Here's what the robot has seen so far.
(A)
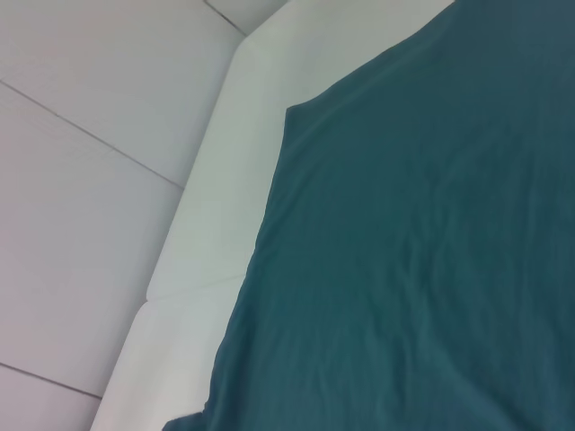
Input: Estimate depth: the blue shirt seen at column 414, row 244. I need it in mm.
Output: 463 mm
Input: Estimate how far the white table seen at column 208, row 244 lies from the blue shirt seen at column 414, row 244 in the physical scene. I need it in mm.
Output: 400 mm
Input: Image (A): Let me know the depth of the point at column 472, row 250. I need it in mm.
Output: 412 mm
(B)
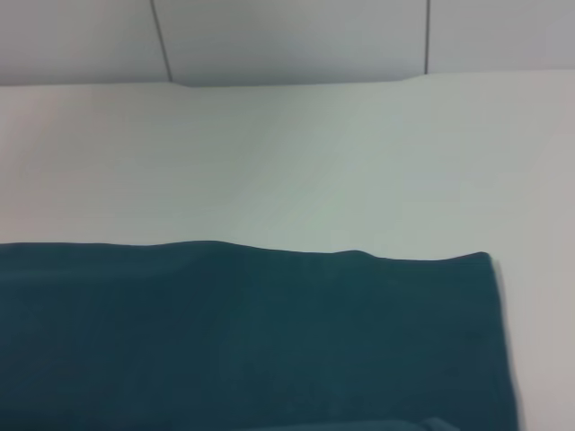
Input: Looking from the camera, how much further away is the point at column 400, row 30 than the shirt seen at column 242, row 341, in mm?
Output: 349 mm
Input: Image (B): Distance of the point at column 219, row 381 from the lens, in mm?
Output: 380 mm
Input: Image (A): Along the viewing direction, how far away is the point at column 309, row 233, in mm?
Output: 596 mm
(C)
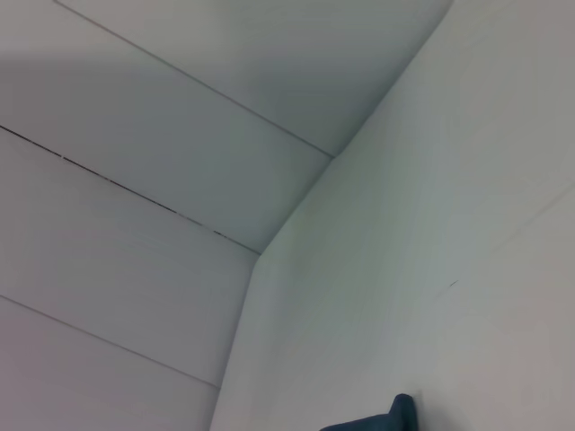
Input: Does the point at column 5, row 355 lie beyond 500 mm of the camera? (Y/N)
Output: Y
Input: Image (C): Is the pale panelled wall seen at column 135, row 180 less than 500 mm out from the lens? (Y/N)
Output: N
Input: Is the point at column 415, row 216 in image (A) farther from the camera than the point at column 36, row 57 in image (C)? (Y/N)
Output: N
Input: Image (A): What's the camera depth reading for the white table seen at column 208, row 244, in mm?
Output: 793 mm
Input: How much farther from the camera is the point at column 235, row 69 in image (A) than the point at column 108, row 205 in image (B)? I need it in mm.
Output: 492 mm
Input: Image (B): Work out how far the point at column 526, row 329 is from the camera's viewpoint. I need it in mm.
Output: 389 mm
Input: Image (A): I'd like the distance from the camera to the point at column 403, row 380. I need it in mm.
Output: 405 mm
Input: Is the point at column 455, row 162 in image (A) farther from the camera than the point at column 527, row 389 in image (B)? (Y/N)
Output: Y
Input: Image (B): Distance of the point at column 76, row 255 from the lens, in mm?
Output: 517 mm
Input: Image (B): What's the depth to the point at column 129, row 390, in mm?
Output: 382 mm
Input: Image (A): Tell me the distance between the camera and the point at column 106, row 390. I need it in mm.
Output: 833 mm
